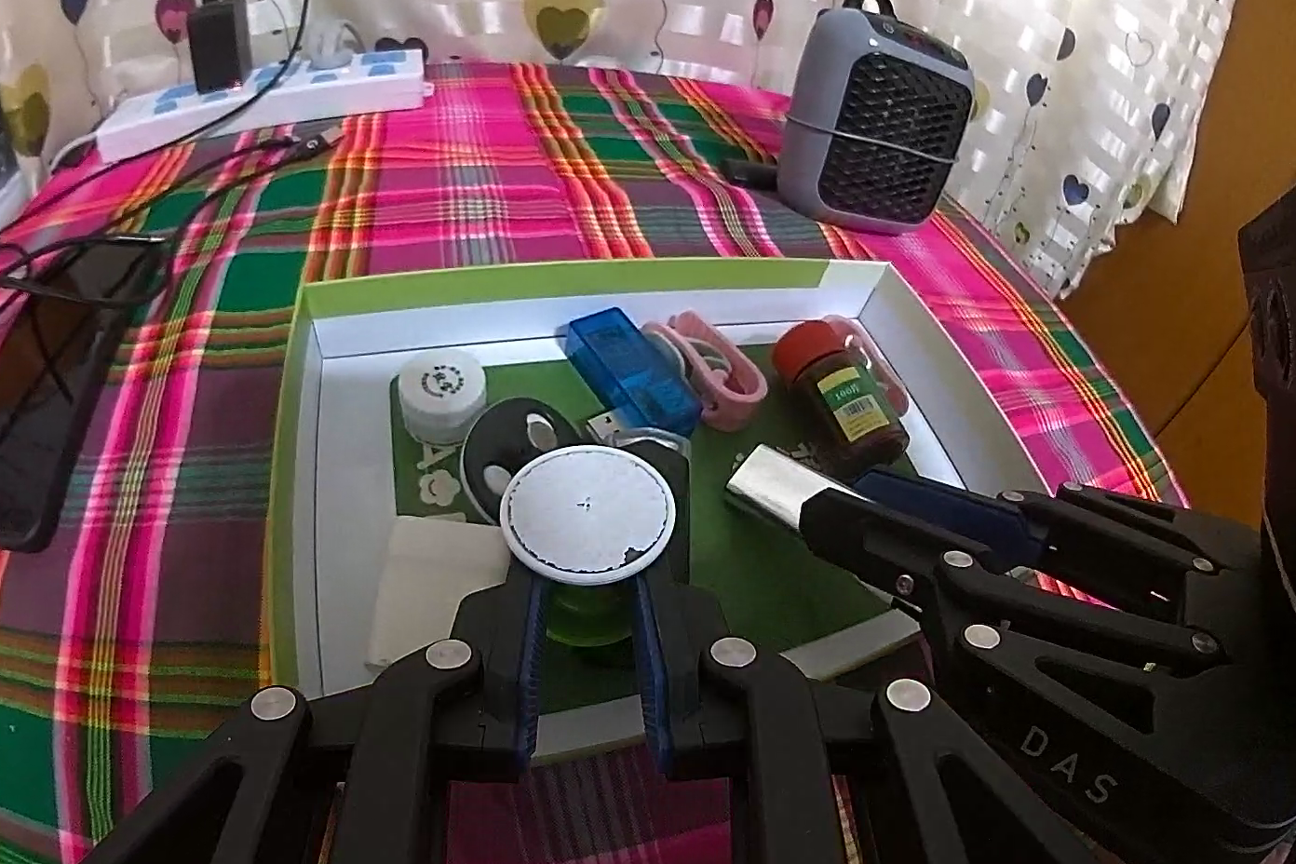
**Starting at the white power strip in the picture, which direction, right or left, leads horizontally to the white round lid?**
right

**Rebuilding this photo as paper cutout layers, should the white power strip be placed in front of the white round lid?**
no

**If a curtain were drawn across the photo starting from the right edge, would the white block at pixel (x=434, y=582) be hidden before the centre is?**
no

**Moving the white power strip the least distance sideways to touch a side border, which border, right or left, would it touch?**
left

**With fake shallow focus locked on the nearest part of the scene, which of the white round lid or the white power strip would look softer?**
the white power strip

